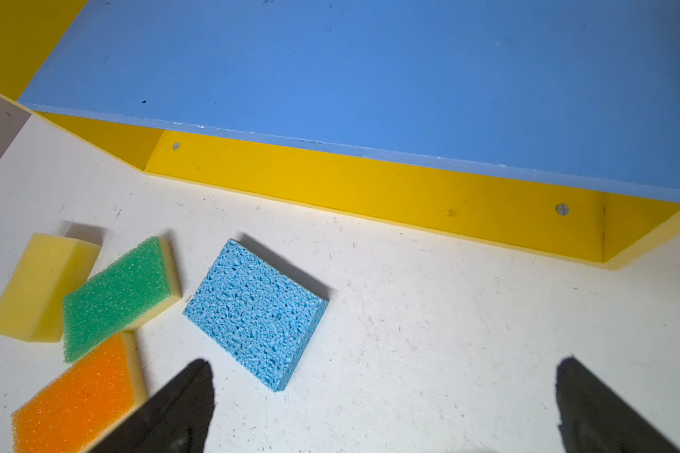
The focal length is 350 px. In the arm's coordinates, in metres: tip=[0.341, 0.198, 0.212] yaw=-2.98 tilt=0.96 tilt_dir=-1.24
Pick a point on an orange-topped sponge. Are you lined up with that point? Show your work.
Orange-topped sponge: at (80, 406)
Where the gripper would land if lowered vertically: (441, 369)
Offset right in the image: about -0.323 m
Offset up in the image: about -0.027 m
Image right, in the arm's axes = (cos(yaw), sin(yaw)) = (cos(-2.98), sin(-2.98)) = (-0.987, -0.161)
Image up, in the arm's axes = (-sin(yaw), cos(yaw)) = (0.161, -0.987)
Move = offset right * image right + offset up * image up = -0.323 * (-0.987, -0.161) + (-0.027) * (0.161, -0.987) = (0.314, 0.079) m
Target = tip + move = (0.341, 0.198) + (0.314, 0.079) = (0.655, 0.277) m
Distance to move = sqrt(0.314^2 + 0.079^2) = 0.324 m
Lined up (within 0.02 m)? 0.324 >= 0.02, so no
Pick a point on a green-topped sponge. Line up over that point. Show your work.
Green-topped sponge: at (128, 293)
Where the gripper would land if lowered vertically: (441, 369)
Offset right in the image: about -0.304 m
Offset up in the image: about 0.064 m
Image right, in the arm's axes = (cos(yaw), sin(yaw)) = (cos(-2.98), sin(-2.98)) = (-0.987, -0.161)
Image up, in the arm's axes = (-sin(yaw), cos(yaw)) = (0.161, -0.987)
Move = offset right * image right + offset up * image up = -0.304 * (-0.987, -0.161) + 0.064 * (0.161, -0.987) = (0.310, -0.014) m
Target = tip + move = (0.341, 0.198) + (0.310, -0.014) = (0.651, 0.184) m
Distance to move = sqrt(0.310^2 + (-0.014)^2) = 0.310 m
Lined up before the move (within 0.02 m)? 0.310 >= 0.02, so no
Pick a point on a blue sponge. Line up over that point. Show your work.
Blue sponge: at (251, 308)
Where the gripper would land if lowered vertically: (441, 369)
Offset right in the image: about -0.166 m
Offset up in the image: about 0.046 m
Image right, in the arm's axes = (cos(yaw), sin(yaw)) = (cos(-2.98), sin(-2.98)) = (-0.987, -0.161)
Image up, in the arm's axes = (-sin(yaw), cos(yaw)) = (0.161, -0.987)
Move = offset right * image right + offset up * image up = -0.166 * (-0.987, -0.161) + 0.046 * (0.161, -0.987) = (0.171, -0.019) m
Target = tip + move = (0.341, 0.198) + (0.171, -0.019) = (0.512, 0.179) m
Distance to move = sqrt(0.171^2 + (-0.019)^2) = 0.172 m
Lined up before the move (within 0.02 m)? 0.172 >= 0.02, so no
